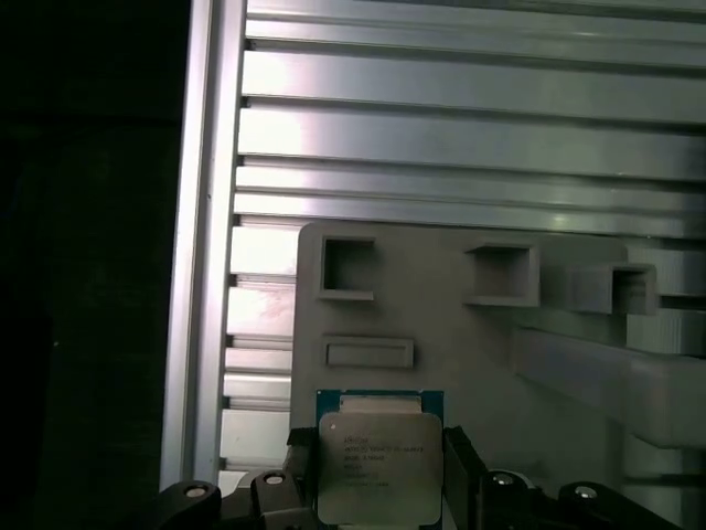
Question: How far from the camera would you say the cpu at (380, 464) is? Answer in cm.
Answer: The cpu at (380, 464) sits about 14.7 cm away.

Question: 40 cm — is the spot at (253, 385) closer than that to the camera? Return a boolean.
Answer: true

Question: Is the spot at (623, 127) less than 70 cm away from where the picture was taken? Return a boolean.
Answer: true

Question: What's the depth of the spot at (648, 30) in this frame? Answer in cm.
Answer: Approximately 30.0 cm.

Question: Between the spot at (638, 155) and the spot at (124, 155), which is further from where the shot was taken?
Answer: That would be the spot at (124, 155).

